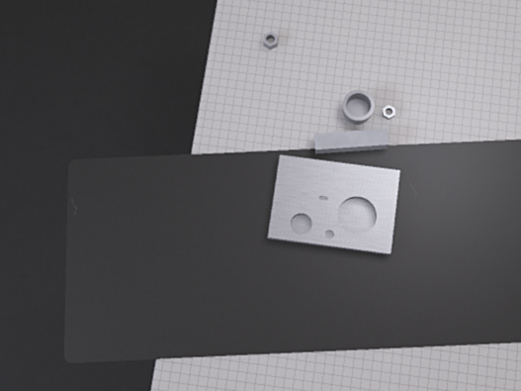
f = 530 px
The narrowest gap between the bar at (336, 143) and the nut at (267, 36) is 5 in.
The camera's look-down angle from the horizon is 77°.
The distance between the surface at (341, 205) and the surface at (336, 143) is 3 in.
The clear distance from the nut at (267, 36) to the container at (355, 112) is 4 in.
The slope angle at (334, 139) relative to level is 0°.
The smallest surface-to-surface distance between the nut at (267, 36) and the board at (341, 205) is 5 in.
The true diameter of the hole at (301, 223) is 1 in.
